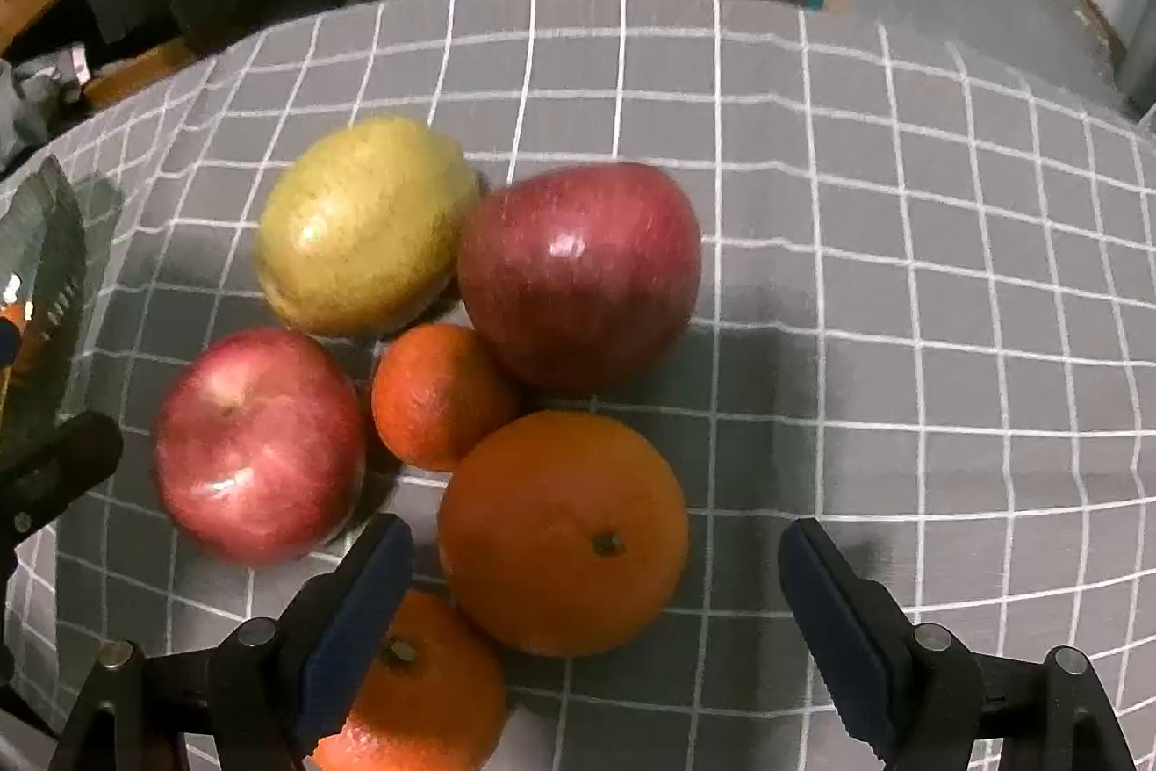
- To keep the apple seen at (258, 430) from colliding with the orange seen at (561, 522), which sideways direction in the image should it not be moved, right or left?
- right
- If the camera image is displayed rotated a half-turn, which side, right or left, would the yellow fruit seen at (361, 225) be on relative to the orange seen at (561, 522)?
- right
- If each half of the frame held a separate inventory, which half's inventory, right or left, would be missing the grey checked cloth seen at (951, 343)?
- left
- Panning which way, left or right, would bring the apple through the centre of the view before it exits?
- left
